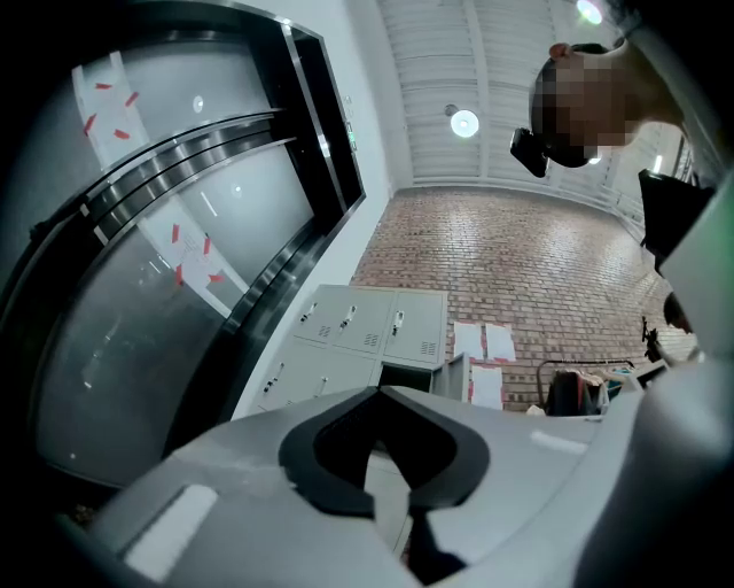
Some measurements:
Pixel [467, 229] is at a depth of 1927 mm.
Measured from the camera, pixel [446, 195] sits behind pixel [372, 372] by 1879 mm.
The estimated depth of pixel [400, 296] from the camera is 1006 mm.
In camera coordinates, pixel [368, 299] has a depth of 1048 mm.
